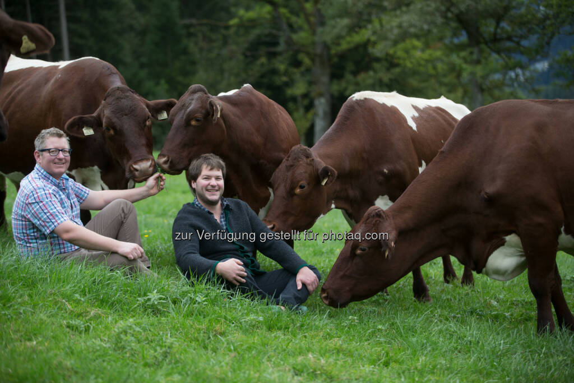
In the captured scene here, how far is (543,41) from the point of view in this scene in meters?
19.7

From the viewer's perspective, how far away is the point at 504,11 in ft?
66.4

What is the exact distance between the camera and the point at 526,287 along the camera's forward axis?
688 cm

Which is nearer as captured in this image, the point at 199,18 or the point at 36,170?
the point at 36,170

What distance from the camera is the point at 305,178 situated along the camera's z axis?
572 centimetres

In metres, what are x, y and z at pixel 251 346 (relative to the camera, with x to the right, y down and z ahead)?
(-0.25, 1.11, 3.83)

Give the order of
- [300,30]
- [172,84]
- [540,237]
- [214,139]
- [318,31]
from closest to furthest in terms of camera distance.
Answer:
[540,237] < [214,139] < [318,31] < [300,30] < [172,84]

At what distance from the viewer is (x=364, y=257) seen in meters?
5.07

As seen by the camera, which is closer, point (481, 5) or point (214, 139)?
point (214, 139)

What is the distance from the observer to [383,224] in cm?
500

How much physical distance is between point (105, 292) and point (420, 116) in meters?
4.77

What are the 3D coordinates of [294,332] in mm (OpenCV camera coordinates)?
(55, 1109, 4242)

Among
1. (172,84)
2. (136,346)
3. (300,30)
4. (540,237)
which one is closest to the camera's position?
(136,346)

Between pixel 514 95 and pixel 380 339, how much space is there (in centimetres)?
2335

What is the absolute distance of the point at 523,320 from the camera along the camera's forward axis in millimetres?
5547

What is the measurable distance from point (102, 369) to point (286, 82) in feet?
106

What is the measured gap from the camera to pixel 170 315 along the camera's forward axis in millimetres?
4117

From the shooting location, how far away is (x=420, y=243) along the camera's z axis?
5152 mm

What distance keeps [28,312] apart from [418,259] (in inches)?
134

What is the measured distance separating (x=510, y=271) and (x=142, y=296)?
343 cm

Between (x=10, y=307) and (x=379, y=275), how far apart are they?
3119 mm

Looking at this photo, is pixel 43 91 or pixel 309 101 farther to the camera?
pixel 309 101

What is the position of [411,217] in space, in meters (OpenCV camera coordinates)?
(1.18, 0.25, 5.11)
